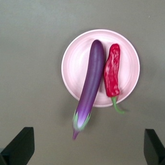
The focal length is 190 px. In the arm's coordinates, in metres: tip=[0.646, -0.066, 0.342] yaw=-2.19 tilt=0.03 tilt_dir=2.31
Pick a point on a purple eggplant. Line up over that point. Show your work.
Purple eggplant: at (91, 81)
Going straight down, the gripper lands at: (97, 80)
Error right in the image ≈ -0.015 m
Error up in the image ≈ -0.002 m
Image right, in the arm's axes = (cos(yaw), sin(yaw)) = (cos(-2.19), sin(-2.19)) = (-0.580, -0.814)
Image up, in the arm's axes = (-sin(yaw), cos(yaw)) = (0.814, -0.580)
Move = error right * image right + error up * image up = -0.015 * (-0.580, -0.814) + (-0.002) * (0.814, -0.580) = (0.007, 0.013) m
Goal = tip + move = (0.646, -0.066) + (0.007, 0.013) = (0.653, -0.053) m
Distance to move = sqrt(0.007^2 + 0.013^2) = 0.015 m
Lined up before the move (within 0.02 m)? 0.015 < 0.02, so yes
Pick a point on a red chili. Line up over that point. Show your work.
Red chili: at (111, 71)
Going straight down, the gripper lands at: (97, 80)
Error right in the image ≈ 0.035 m
Error up in the image ≈ 0.020 m
Image right, in the arm's axes = (cos(yaw), sin(yaw)) = (cos(-2.19), sin(-2.19)) = (-0.580, -0.814)
Image up, in the arm's axes = (-sin(yaw), cos(yaw)) = (0.814, -0.580)
Move = error right * image right + error up * image up = 0.035 * (-0.580, -0.814) + 0.020 * (0.814, -0.580) = (-0.004, -0.040) m
Goal = tip + move = (0.646, -0.066) + (-0.004, -0.040) = (0.642, -0.106) m
Distance to move = sqrt((-0.004)^2 + (-0.040)^2) = 0.040 m
Lined up before the move (within 0.02 m)? 0.040 >= 0.02, so no
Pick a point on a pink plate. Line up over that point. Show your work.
Pink plate: at (76, 64)
Going straight down, the gripper lands at: (97, 80)
Error right in the image ≈ -0.058 m
Error up in the image ≈ 0.036 m
Image right, in the arm's axes = (cos(yaw), sin(yaw)) = (cos(-2.19), sin(-2.19)) = (-0.580, -0.814)
Image up, in the arm's axes = (-sin(yaw), cos(yaw)) = (0.814, -0.580)
Move = error right * image right + error up * image up = -0.058 * (-0.580, -0.814) + 0.036 * (0.814, -0.580) = (0.063, 0.026) m
Goal = tip + move = (0.646, -0.066) + (0.063, 0.026) = (0.709, -0.040) m
Distance to move = sqrt(0.063^2 + 0.026^2) = 0.068 m
Lined up before the move (within 0.02 m)? 0.068 >= 0.02, so no
